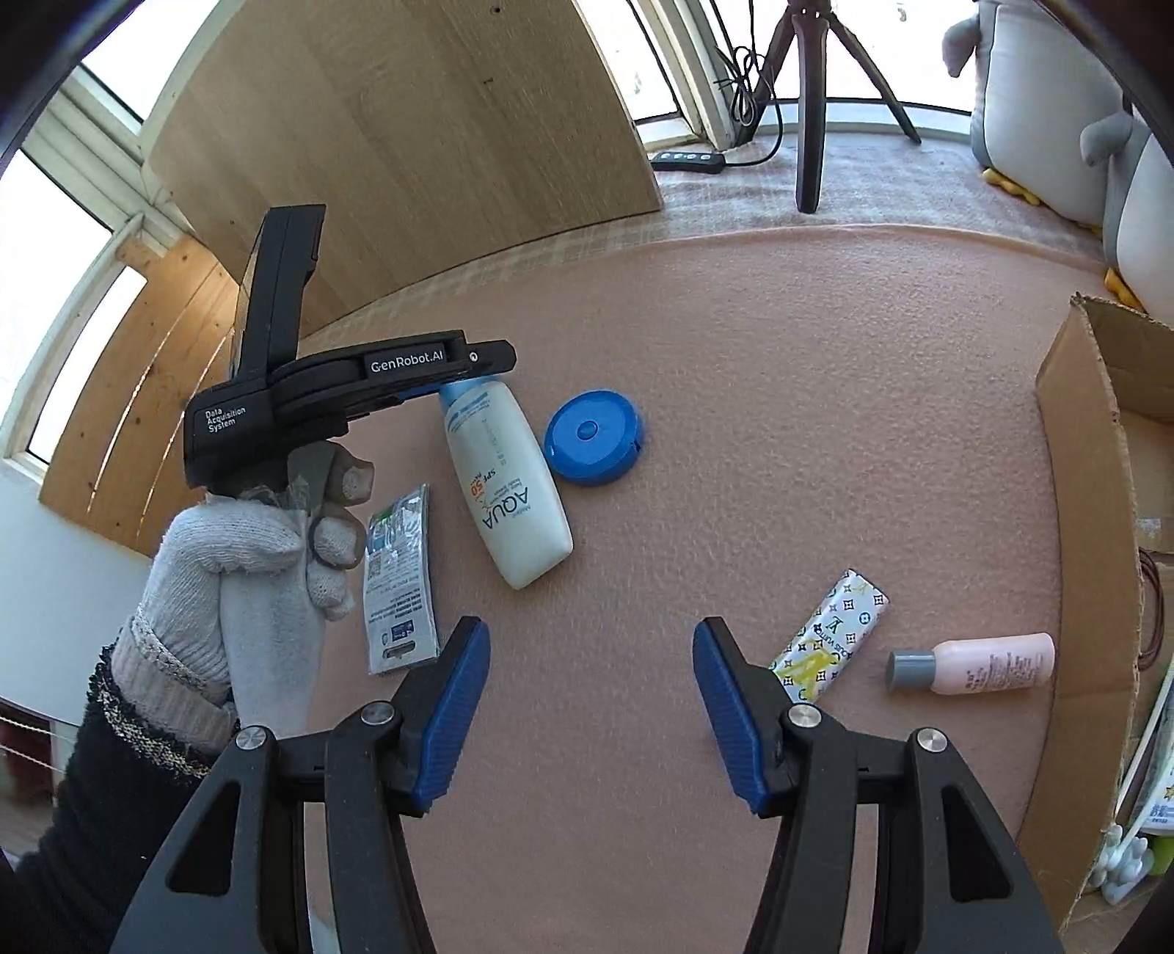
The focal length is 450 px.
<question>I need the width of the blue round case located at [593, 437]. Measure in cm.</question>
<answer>5</answer>
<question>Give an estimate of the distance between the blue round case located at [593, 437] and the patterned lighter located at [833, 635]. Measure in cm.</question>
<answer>14</answer>
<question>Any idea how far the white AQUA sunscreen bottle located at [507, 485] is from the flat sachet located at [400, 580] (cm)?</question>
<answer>9</answer>
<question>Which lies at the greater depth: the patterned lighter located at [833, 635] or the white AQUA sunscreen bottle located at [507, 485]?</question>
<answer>white AQUA sunscreen bottle</answer>
